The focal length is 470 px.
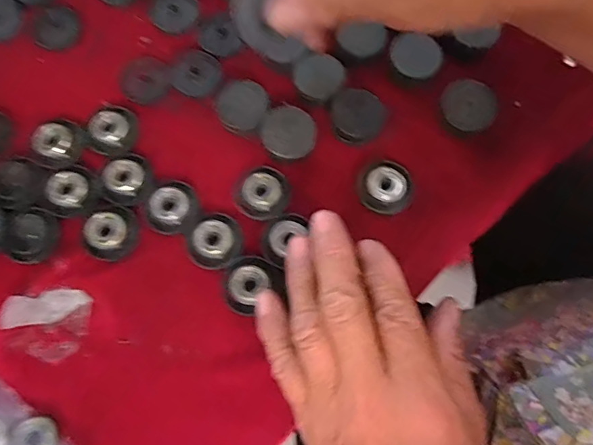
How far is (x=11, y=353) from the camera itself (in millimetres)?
263

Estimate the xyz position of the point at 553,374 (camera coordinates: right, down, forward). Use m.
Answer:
(0.153, 0.091, 0.290)

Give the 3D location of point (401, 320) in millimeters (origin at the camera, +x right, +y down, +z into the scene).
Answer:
(47, 44, 216)

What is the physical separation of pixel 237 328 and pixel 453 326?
0.115 meters

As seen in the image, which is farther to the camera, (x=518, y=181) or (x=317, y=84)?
(x=518, y=181)

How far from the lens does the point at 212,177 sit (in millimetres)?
299

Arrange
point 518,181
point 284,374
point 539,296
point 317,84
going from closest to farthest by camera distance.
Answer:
point 284,374, point 317,84, point 518,181, point 539,296

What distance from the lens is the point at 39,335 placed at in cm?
26.6

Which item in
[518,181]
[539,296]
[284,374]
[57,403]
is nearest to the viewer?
[284,374]

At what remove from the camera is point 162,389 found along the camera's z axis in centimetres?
26.0

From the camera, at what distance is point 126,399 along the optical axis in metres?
0.257

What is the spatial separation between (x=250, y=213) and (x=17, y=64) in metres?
0.193

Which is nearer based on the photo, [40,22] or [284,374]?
[284,374]

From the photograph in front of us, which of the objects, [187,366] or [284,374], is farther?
[187,366]

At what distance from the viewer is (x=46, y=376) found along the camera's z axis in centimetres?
26.0

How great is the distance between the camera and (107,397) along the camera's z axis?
0.257 metres

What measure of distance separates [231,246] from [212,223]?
17 mm

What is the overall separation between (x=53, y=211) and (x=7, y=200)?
0.092 feet

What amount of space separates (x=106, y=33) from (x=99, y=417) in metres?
0.247

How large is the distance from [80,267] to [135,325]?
0.162 ft

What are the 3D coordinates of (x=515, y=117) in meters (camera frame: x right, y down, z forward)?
(0.145, -0.069, 0.315)

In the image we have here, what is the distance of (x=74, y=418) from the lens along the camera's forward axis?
0.252 meters

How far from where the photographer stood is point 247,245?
11.38 inches
